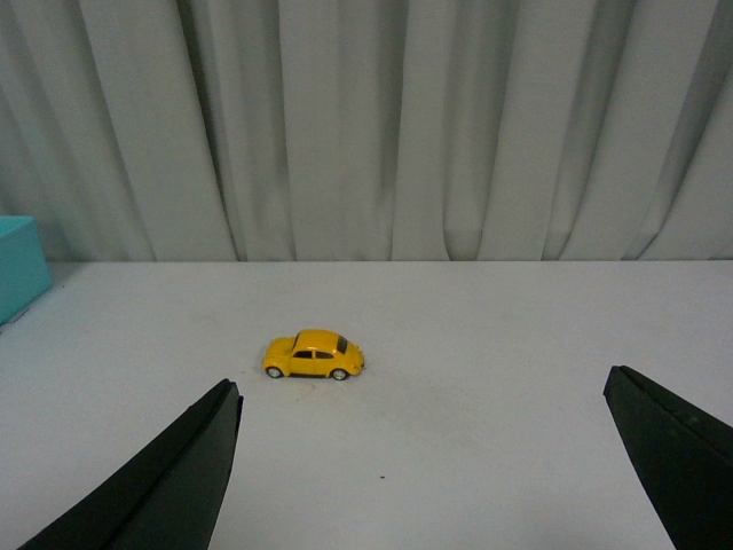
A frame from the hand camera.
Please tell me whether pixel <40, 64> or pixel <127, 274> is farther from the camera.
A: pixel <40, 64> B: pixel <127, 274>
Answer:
B: pixel <127, 274>
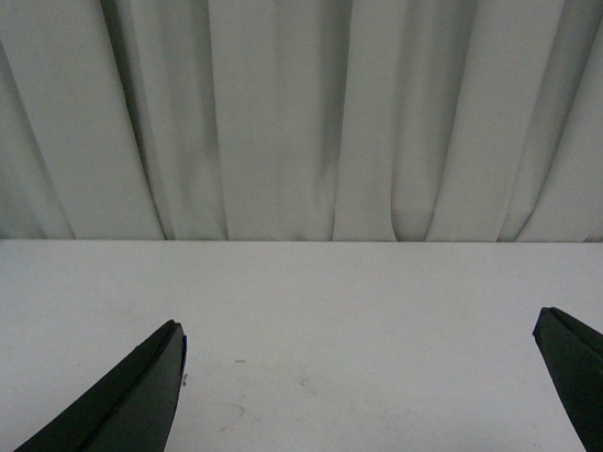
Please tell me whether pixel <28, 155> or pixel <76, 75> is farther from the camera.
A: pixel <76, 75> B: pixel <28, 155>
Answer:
B: pixel <28, 155>
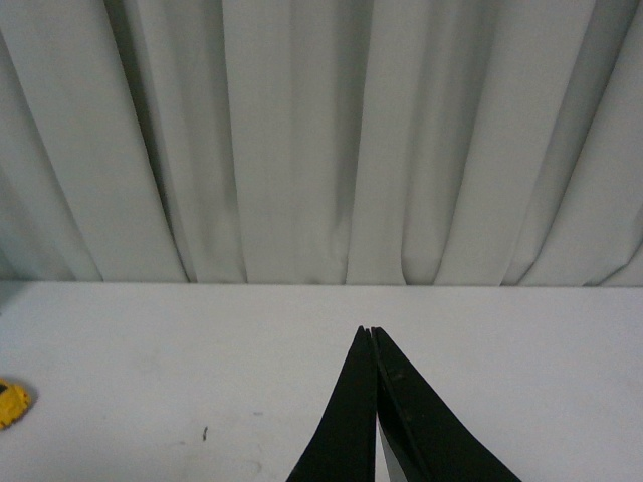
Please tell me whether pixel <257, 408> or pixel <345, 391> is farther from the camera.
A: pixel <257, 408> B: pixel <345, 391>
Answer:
A: pixel <257, 408>
